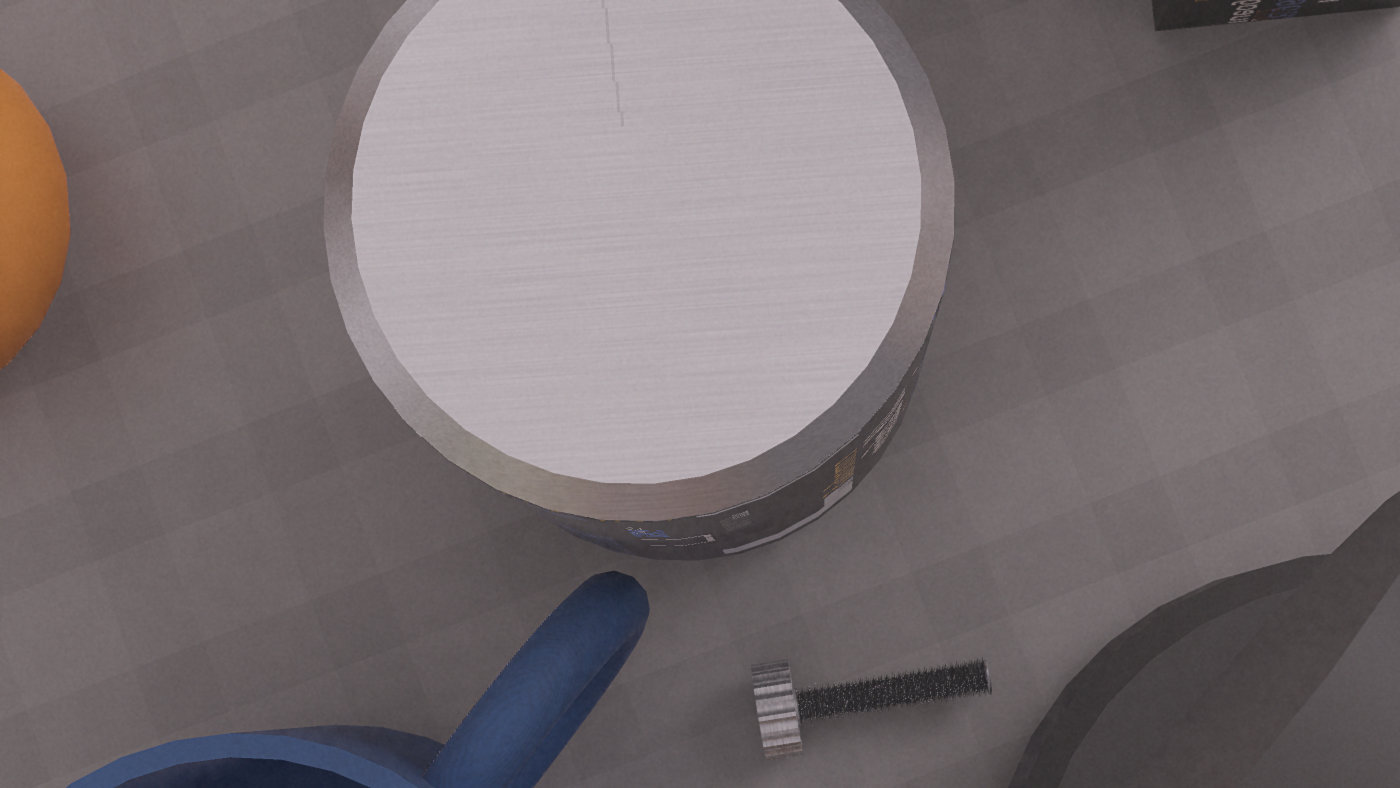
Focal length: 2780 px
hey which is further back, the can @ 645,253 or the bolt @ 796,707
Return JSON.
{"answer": "bolt"}
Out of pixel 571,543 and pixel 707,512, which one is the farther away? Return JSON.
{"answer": "pixel 571,543"}
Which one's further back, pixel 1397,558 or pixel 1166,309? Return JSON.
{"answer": "pixel 1166,309"}
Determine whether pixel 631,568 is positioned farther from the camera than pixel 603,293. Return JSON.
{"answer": true}
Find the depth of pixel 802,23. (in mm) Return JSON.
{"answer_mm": 322}
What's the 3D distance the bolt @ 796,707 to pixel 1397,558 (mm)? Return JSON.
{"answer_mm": 142}
